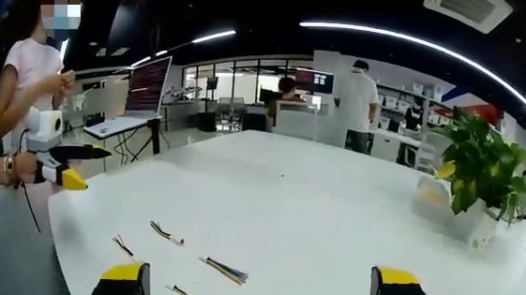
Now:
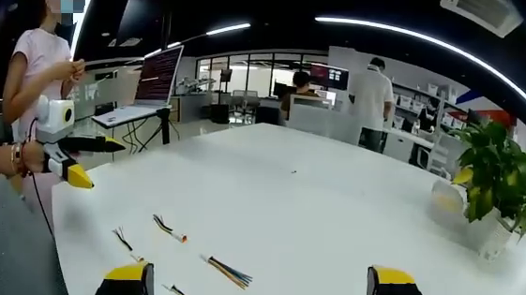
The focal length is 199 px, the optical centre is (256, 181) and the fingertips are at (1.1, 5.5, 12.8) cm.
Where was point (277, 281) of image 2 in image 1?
[271, 277]
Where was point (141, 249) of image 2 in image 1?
[140, 254]
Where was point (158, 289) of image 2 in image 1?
[157, 289]
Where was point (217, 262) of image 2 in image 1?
[214, 262]
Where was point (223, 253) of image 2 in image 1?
[219, 252]
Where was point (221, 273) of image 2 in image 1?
[219, 272]
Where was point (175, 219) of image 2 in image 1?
[172, 224]
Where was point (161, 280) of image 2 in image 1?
[163, 281]
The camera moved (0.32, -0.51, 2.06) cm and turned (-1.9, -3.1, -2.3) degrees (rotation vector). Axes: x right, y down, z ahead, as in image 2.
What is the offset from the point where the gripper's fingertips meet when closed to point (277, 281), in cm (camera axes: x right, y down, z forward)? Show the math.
Same point in image 1: (271, 277)
Lens distortion: too large to triangulate
Depth by eye ≈ 23.7 cm
Right of the camera ≈ 2.7 cm
Down from the camera ≈ 13.2 cm
Offset = (right, down, depth) − fingertips = (2.7, 13.2, 23.7) − (1.1, 5.5, 12.8) = (1.6, 7.7, 10.9) cm
Would the fingertips close on that exact spot? no
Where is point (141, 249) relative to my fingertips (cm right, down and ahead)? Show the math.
Same point in image 1: (140, 254)
Lens distortion: too large to triangulate
Depth by eye ≈ 25.5 cm
Right of the camera ≈ -17.8 cm
Down from the camera ≈ 10.5 cm
Offset = (right, down, depth) − fingertips = (-17.8, 10.5, 25.5) − (1.1, 5.5, 12.8) = (-18.9, 5.0, 12.7) cm
Would the fingertips close on that exact spot? no
